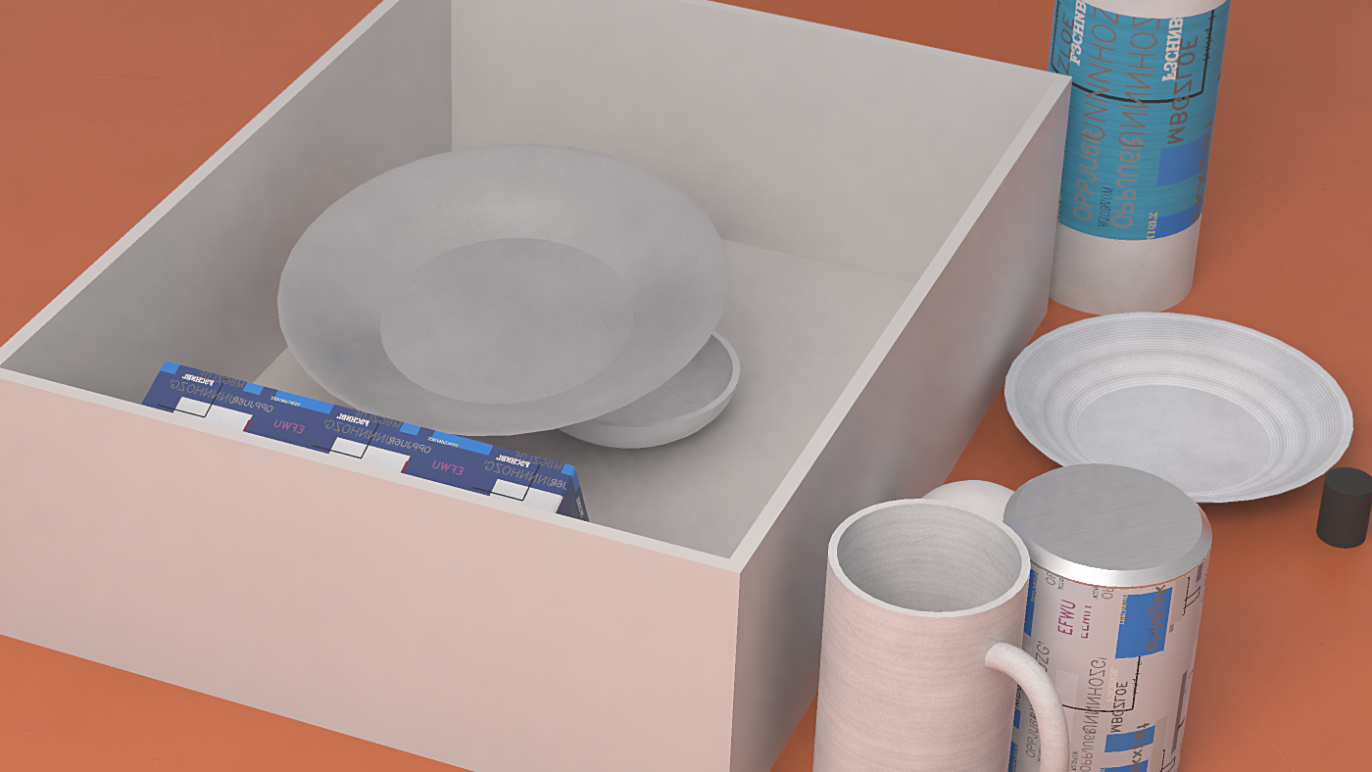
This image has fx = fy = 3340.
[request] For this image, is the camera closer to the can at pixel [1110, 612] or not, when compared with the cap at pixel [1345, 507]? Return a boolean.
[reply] True
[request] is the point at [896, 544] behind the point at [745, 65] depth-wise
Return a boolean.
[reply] False
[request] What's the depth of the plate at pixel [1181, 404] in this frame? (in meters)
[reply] Approximately 1.4 m
